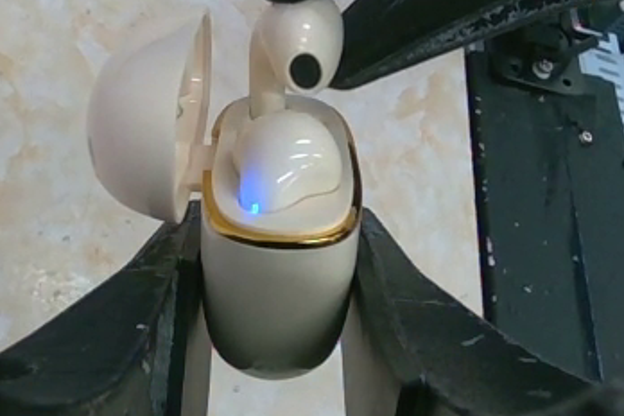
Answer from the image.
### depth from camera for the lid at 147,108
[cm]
10.4 centimetres

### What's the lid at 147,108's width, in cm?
1.7 centimetres

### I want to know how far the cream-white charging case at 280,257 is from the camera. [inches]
3.9 inches

